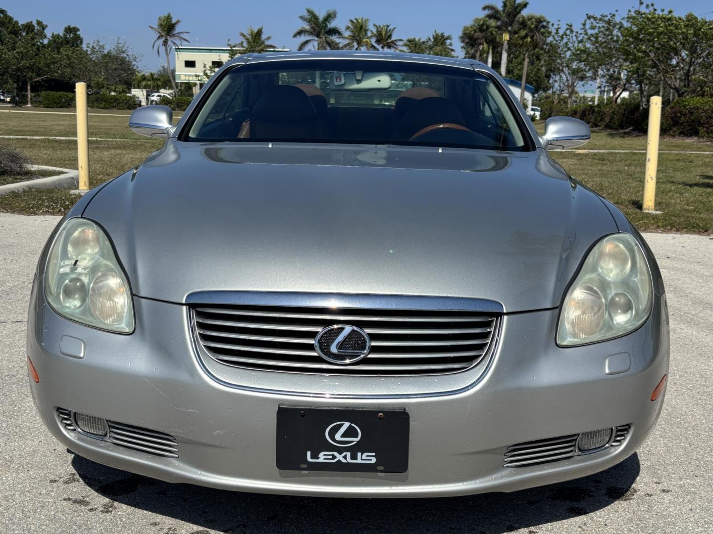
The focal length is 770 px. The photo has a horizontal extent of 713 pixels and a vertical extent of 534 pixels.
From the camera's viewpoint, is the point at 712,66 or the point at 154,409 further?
the point at 712,66

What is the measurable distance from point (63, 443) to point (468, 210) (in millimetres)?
1298

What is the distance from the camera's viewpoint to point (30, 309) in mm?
2195

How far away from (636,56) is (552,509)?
34.9m

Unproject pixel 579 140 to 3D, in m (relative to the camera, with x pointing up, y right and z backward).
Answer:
(0.59, 1.03, -3.57)

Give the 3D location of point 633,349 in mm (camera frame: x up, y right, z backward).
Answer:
(-214, 717, -1999)

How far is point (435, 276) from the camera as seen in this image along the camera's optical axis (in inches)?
76.3

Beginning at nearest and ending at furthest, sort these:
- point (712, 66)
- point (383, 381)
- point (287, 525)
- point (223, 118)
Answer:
point (383, 381) → point (287, 525) → point (223, 118) → point (712, 66)

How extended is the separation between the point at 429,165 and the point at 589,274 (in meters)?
0.83

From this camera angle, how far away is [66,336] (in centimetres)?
200

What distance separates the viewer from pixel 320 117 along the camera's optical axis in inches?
131

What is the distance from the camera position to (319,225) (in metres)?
2.10

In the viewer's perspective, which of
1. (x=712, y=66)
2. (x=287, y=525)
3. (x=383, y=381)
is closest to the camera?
(x=383, y=381)

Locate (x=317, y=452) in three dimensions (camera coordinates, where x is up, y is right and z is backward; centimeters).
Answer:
(-44, -9, -182)

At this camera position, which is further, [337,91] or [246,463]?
[337,91]

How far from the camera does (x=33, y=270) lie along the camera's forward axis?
5.23m

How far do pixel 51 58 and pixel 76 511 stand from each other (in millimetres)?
76478

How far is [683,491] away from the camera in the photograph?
2428 mm

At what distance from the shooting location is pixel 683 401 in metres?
3.23

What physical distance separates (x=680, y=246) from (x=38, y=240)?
17.9 feet

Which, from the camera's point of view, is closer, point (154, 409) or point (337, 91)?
point (154, 409)

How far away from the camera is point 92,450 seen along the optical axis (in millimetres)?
2029

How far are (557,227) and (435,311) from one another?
0.53 metres
